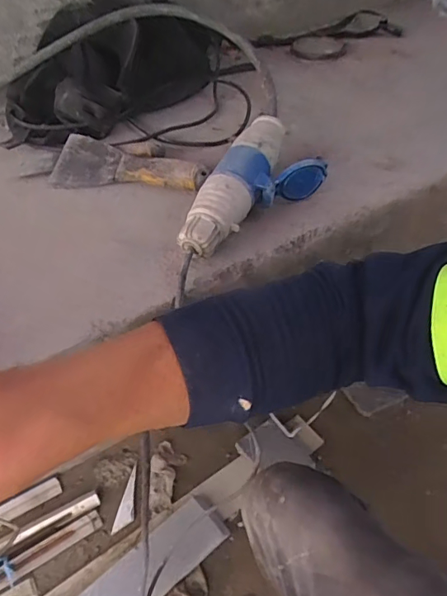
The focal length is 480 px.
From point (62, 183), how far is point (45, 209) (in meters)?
0.041

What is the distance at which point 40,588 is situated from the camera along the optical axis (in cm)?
92.3

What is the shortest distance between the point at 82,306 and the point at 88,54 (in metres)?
0.382

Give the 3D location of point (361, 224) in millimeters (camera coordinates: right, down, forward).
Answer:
(136, -72, 468)

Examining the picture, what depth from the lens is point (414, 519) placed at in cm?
100.1

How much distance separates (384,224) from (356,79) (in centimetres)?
34.8

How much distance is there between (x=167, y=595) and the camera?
87.7 cm

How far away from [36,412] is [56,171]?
1.245ft

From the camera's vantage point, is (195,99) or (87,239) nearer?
(87,239)

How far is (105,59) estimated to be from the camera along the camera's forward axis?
2.046ft

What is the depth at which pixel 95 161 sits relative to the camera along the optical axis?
21.03 inches

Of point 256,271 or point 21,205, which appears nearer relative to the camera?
point 256,271

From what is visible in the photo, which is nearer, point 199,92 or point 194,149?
point 194,149

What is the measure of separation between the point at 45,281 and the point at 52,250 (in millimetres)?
44

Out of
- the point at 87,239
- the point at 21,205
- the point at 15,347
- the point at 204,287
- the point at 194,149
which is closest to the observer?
the point at 15,347

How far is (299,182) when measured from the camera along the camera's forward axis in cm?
45.9

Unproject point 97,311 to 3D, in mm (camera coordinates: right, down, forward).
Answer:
(-102, 11, 388)

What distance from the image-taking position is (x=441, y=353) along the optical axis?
0.841ft

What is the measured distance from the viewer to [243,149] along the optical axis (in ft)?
1.499

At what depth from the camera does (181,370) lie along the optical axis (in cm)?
25.6

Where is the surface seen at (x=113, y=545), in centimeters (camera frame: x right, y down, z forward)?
(-22.2, 49.8, 96.1)

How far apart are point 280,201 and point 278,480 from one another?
35.2 cm

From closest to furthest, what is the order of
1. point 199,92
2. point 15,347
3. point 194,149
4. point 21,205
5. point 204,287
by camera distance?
point 15,347 < point 204,287 < point 21,205 < point 194,149 < point 199,92
